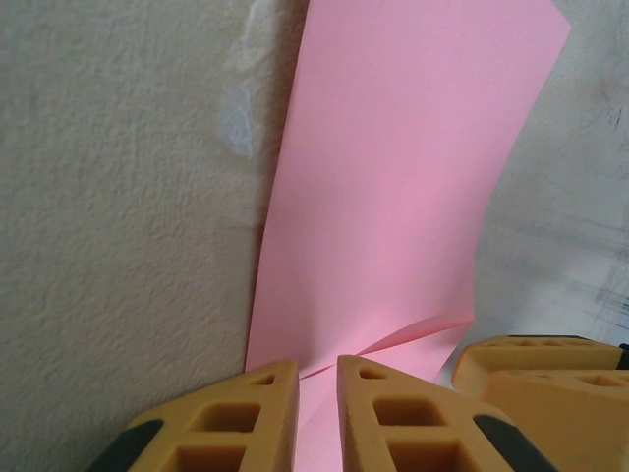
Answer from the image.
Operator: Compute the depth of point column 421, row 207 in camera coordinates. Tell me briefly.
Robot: Estimated at 4.4 in.
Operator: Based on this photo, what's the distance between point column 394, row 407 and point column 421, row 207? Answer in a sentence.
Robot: That's roughly 2.3 in.
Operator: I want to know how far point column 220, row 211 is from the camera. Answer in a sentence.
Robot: It's about 2.7 in away.
